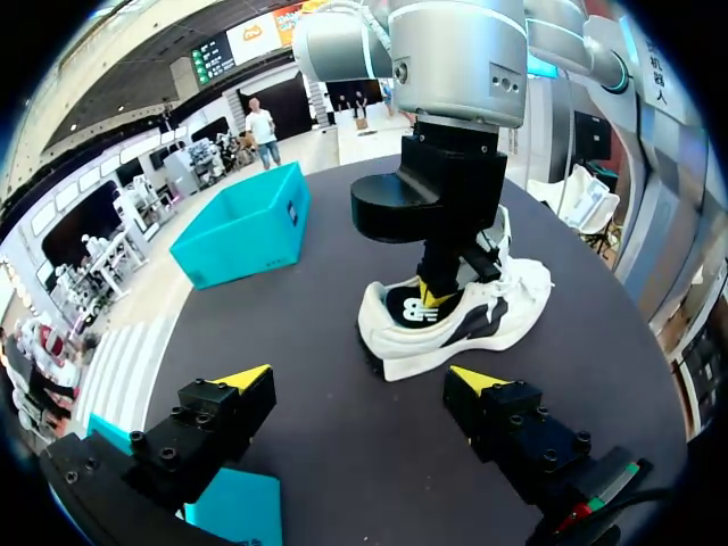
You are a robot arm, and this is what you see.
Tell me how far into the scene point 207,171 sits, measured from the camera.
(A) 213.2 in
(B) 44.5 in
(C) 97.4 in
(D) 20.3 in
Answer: A
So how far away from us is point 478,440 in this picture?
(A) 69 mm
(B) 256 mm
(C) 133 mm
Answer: A
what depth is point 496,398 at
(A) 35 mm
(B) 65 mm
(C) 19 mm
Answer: B
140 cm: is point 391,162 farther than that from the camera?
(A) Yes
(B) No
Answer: B
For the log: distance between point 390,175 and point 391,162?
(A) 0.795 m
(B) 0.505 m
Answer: A
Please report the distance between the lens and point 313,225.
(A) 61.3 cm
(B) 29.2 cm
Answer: A
